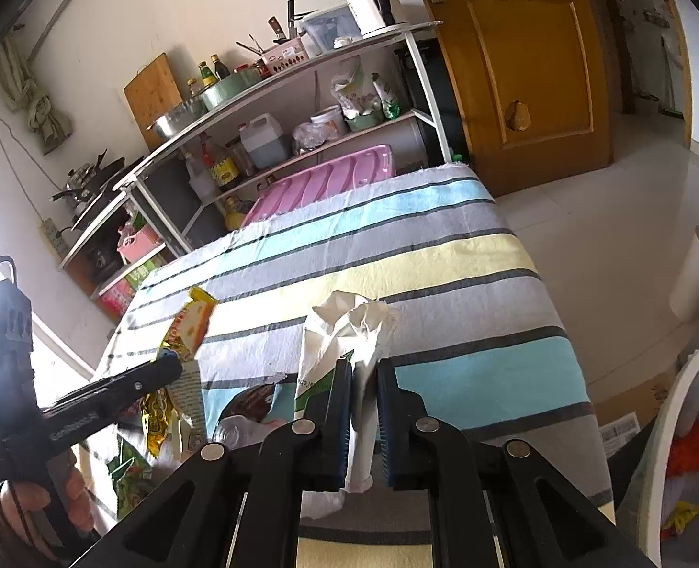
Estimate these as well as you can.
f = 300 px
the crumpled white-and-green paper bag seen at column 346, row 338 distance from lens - 13.0 cm
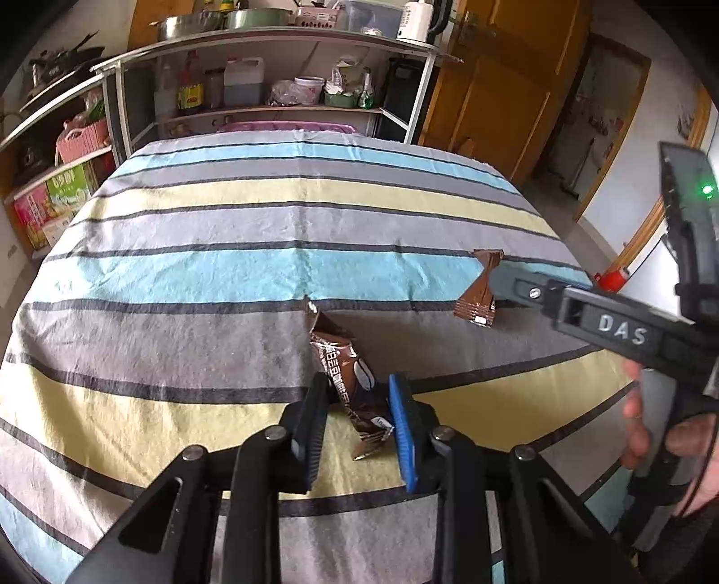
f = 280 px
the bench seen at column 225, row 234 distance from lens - 17.8 cm
